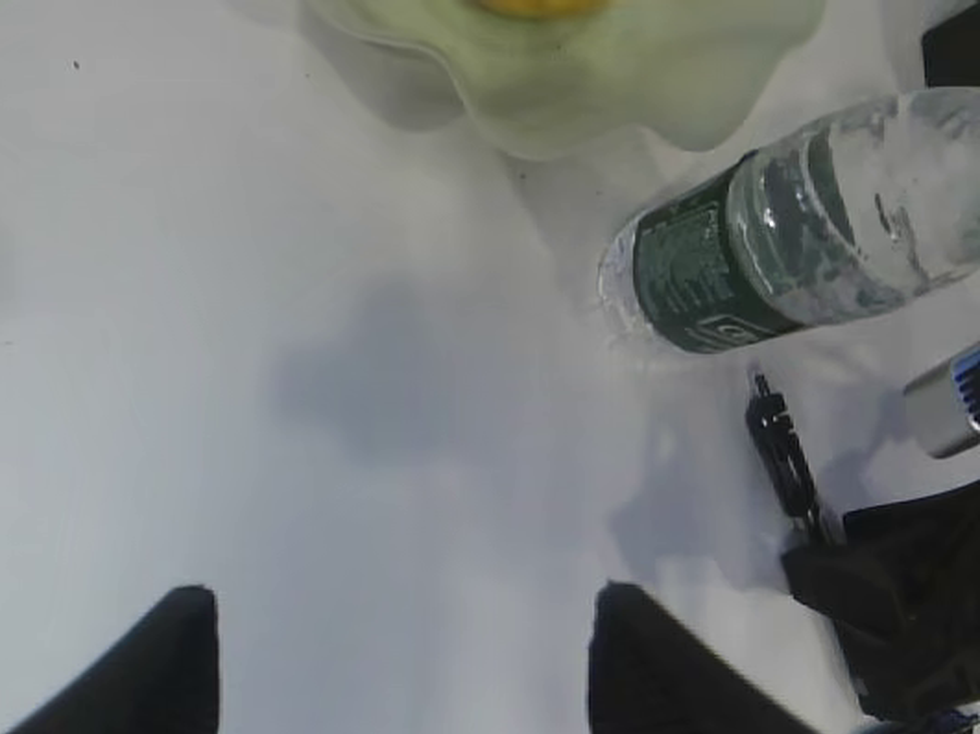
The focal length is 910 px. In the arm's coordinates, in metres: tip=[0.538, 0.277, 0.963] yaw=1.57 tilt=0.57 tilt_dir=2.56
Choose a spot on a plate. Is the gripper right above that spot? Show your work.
Plate: at (593, 83)
Where the gripper would land: (210, 562)
Offset right in the image ≈ 0.142 m
Offset up in the image ≈ 0.184 m
Image right, in the arm's axes = (cos(yaw), sin(yaw)) = (cos(1.57), sin(1.57)) = (0.001, 1.000)
Image up, in the arm's axes = (-sin(yaw), cos(yaw)) = (-1.000, 0.001)
Move = offset right × image right + offset up × image up = 0.142 × (0.001, 1.000) + 0.184 × (-1.000, 0.001) = (-0.184, 0.142) m
Target = tip + move = (0.538, 0.277) + (-0.184, 0.142) = (0.354, 0.419) m
Length of the move = √((-0.184)² + 0.142²) = 0.232 m
Lined up (within 0.02 m)? 0.232 ≥ 0.02, so no
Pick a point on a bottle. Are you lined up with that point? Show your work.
Bottle: at (796, 229)
Where the gripper would land: (210, 562)
Offset right in the image ≈ 0.149 m
Offset up in the image ≈ 0.099 m
Image right, in the arm's axes = (cos(yaw), sin(yaw)) = (cos(1.57), sin(1.57)) = (0.001, 1.000)
Image up, in the arm's axes = (-sin(yaw), cos(yaw)) = (-1.000, 0.001)
Move = offset right × image right + offset up × image up = 0.149 × (0.001, 1.000) + 0.099 × (-1.000, 0.001) = (-0.099, 0.149) m
Target = tip + move = (0.538, 0.277) + (-0.099, 0.149) = (0.439, 0.426) m
Length of the move = √((-0.099)² + 0.149²) = 0.179 m
Lined up (within 0.02 m)? 0.179 ≥ 0.02, so no
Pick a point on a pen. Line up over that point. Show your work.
Pen: at (781, 452)
Where the gripper would land: (210, 562)
Offset right in the image ≈ 0.224 m
Offset up in the image ≈ 0.042 m
Image right, in the arm's axes = (cos(yaw), sin(yaw)) = (cos(1.57), sin(1.57)) = (0.001, 1.000)
Image up, in the arm's axes = (-sin(yaw), cos(yaw)) = (-1.000, 0.001)
Move = offset right × image right + offset up × image up = 0.224 × (0.001, 1.000) + 0.042 × (-1.000, 0.001) = (-0.042, 0.224) m
Target = tip + move = (0.538, 0.277) + (-0.042, 0.224) = (0.496, 0.501) m
Length of the move = √((-0.042)² + 0.224²) = 0.228 m
Already lined up (within 0.02 m)? 0.228 ≥ 0.02, so no
